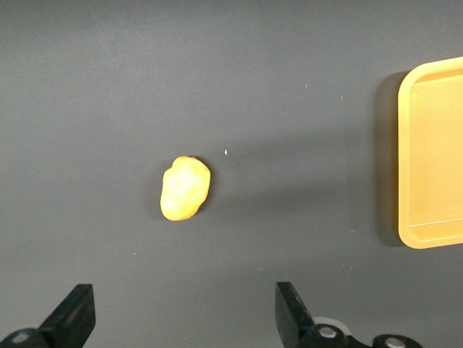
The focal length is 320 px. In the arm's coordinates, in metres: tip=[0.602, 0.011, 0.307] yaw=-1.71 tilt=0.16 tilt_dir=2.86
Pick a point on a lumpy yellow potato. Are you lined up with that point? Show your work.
Lumpy yellow potato: pixel (188, 179)
Spot straight below the gripper: (202, 180)
Offset right in the picture ≈ -0.019 m
Offset up in the picture ≈ 0.003 m
Picture right, in the arm's axes = (cos(yaw), sin(yaw)) = (cos(-1.71), sin(-1.71)) = (-0.139, -0.990)
Picture up, in the arm's axes = (-sin(yaw), cos(yaw)) = (0.990, -0.139)
Move = offset right * picture right + offset up * picture up = -0.019 * (-0.139, -0.990) + 0.003 * (0.990, -0.139) = (0.006, 0.018) m
Target = tip + move = (0.602, 0.011) + (0.006, 0.018) = (0.608, 0.029) m
Length of the move = sqrt(0.006^2 + 0.018^2) = 0.019 m
Lined up (within 0.02 m)? 0.019 < 0.02, so yes
